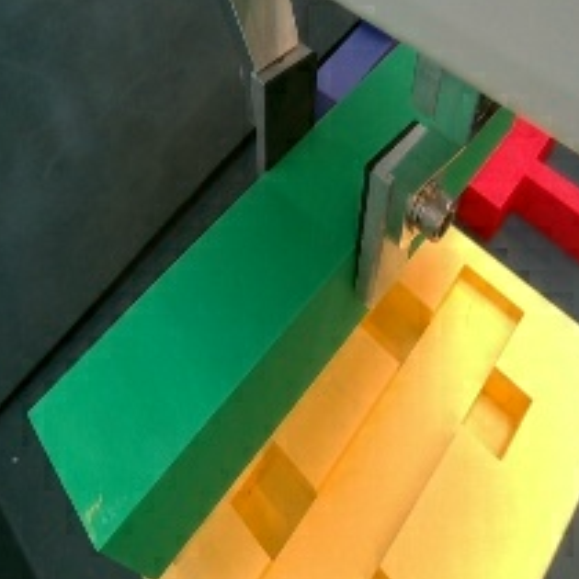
Of pixel (x=379, y=461) and pixel (x=403, y=150), the one in front from the camera's view is pixel (x=403, y=150).
Of pixel (x=365, y=376) and pixel (x=505, y=255), the one in front from the camera's view is pixel (x=365, y=376).
Of pixel (x=326, y=558) and pixel (x=414, y=150), the one in front from the camera's view is pixel (x=414, y=150).
Judging by eye, pixel (x=569, y=158) is 0.352 metres from the camera.
The real-world distance between pixel (x=403, y=150) and pixel (x=379, y=461) is approximately 0.151 metres.
